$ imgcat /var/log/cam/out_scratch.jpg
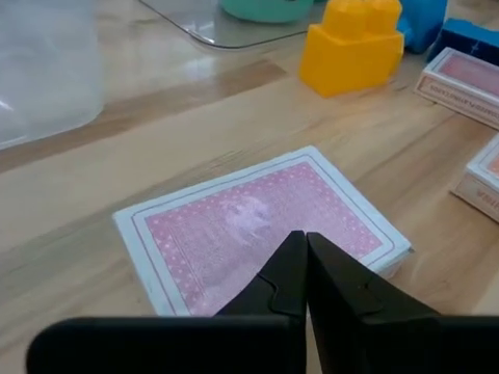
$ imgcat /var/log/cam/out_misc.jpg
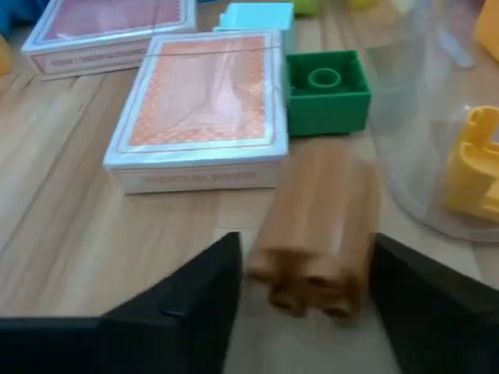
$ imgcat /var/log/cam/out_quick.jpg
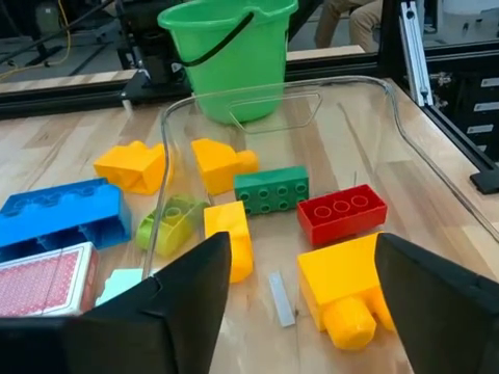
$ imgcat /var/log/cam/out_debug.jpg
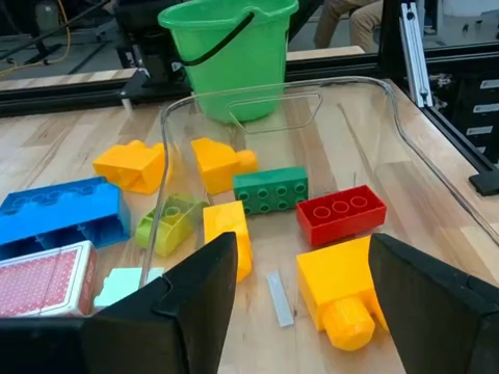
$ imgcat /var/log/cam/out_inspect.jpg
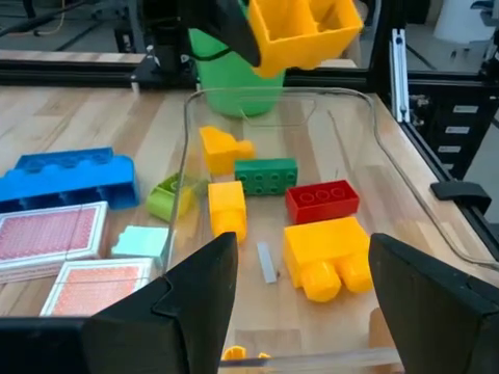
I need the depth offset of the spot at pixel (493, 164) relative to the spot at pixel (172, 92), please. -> Looks like 52.6 inches.
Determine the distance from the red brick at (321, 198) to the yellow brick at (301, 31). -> Just about 6.0 inches.
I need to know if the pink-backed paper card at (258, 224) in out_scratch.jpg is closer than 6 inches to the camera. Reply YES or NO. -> YES
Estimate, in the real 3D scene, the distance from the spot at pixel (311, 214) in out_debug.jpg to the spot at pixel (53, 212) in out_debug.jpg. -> About 8.6 inches apart.
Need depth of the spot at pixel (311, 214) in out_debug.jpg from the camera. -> Roughly 10.7 inches.
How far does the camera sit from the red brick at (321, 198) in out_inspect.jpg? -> I'd estimate 12.4 inches.
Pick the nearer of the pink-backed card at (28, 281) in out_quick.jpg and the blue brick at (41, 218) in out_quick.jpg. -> The pink-backed card is closer to the camera.
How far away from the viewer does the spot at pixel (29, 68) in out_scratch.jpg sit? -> The spot at pixel (29, 68) in out_scratch.jpg sits about 8.4 inches away.
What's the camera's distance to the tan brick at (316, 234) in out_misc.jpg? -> It's about 3.6 inches away.
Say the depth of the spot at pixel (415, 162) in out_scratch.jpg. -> The depth is 7.5 inches.
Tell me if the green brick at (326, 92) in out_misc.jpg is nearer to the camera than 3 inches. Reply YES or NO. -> NO
